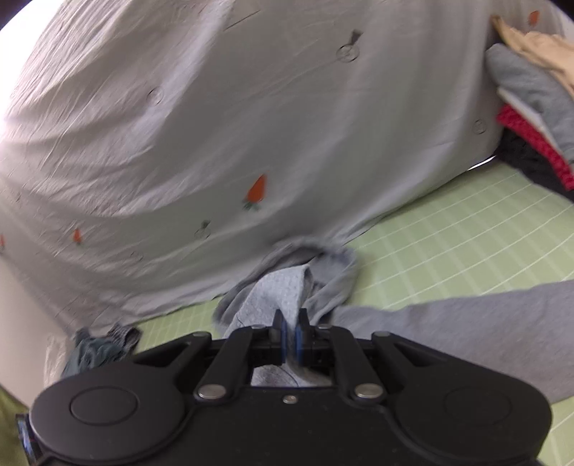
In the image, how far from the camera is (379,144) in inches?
15.44

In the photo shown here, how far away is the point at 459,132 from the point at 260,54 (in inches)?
13.36

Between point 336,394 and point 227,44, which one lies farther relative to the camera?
point 227,44

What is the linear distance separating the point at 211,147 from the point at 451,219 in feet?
1.31

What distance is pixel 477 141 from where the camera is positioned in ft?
1.25

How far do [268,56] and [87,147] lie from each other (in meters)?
0.36

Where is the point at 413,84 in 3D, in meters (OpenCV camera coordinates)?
(0.186, -0.253, 0.323)

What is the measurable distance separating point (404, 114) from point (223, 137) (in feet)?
0.94

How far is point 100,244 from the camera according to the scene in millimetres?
522

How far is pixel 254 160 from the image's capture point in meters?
0.41

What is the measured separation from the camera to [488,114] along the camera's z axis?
0.35 meters

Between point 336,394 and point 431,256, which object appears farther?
point 431,256

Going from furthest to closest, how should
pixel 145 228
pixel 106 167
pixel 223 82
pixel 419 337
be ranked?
1. pixel 145 228
2. pixel 106 167
3. pixel 223 82
4. pixel 419 337

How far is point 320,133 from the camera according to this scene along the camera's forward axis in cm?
38.1

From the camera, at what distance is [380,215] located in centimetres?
46.7

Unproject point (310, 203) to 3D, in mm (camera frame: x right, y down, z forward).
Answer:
(31, -79, 459)

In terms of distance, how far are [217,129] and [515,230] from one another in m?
0.47

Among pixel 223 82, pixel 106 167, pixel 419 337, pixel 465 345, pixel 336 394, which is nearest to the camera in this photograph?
pixel 336 394

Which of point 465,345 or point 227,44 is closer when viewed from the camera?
point 465,345

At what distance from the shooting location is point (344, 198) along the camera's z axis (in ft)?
1.50

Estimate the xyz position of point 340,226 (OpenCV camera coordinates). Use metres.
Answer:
(0.089, -0.042, 0.489)

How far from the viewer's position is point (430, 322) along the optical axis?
0.881ft

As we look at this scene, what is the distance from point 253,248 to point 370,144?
293 mm
